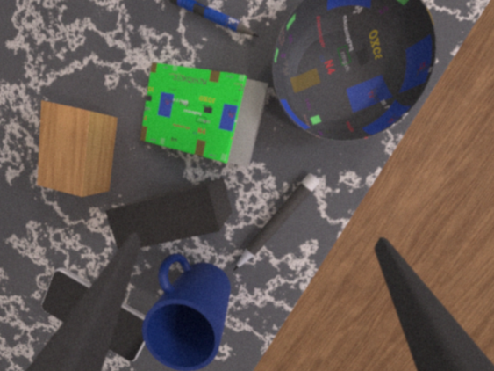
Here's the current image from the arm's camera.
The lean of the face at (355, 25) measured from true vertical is 55 degrees.
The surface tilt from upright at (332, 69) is 90 degrees.
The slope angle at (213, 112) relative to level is 14 degrees.
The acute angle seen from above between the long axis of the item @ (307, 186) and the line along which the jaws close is 52 degrees.
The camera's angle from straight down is 8 degrees.
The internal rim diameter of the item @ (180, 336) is 6.8 centimetres.
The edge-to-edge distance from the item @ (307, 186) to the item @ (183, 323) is 1.4 centimetres.
